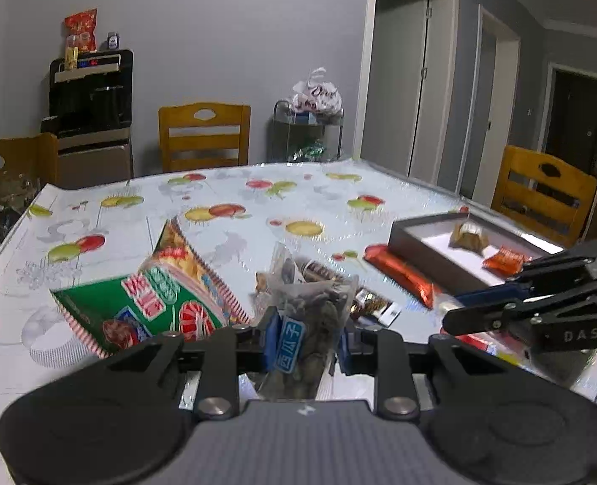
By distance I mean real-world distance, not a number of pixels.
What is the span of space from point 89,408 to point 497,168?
12.363 feet

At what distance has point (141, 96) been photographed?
1.235m

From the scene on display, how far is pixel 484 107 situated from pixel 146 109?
3.192 m

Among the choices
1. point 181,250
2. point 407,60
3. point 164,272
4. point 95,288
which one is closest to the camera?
point 95,288

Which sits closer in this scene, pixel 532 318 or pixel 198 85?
pixel 532 318

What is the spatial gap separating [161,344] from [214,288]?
0.147 m

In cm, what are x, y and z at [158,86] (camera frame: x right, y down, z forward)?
(-67.0, -73.7, 125.2)

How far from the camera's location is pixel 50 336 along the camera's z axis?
21.8 cm

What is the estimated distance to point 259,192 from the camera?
61.0cm

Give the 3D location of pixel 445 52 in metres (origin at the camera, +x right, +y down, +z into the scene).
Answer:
(1.180, -1.530, 1.990)

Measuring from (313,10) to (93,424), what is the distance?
189.9 centimetres

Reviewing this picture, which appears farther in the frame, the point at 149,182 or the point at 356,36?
the point at 356,36

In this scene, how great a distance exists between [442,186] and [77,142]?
2.667 meters

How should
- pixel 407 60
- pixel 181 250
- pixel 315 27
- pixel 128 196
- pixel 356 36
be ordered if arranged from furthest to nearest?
pixel 407 60 > pixel 356 36 > pixel 315 27 > pixel 128 196 > pixel 181 250

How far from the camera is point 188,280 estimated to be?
21.4 cm

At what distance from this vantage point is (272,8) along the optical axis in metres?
1.308

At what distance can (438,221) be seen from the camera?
1.539 feet

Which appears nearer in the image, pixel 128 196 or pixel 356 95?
pixel 128 196

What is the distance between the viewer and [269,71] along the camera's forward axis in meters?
1.469

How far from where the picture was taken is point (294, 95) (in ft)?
4.722

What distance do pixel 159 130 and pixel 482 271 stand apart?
4.356ft

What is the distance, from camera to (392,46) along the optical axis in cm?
234.5

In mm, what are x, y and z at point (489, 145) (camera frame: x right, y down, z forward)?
(2156, -1096, 2965)
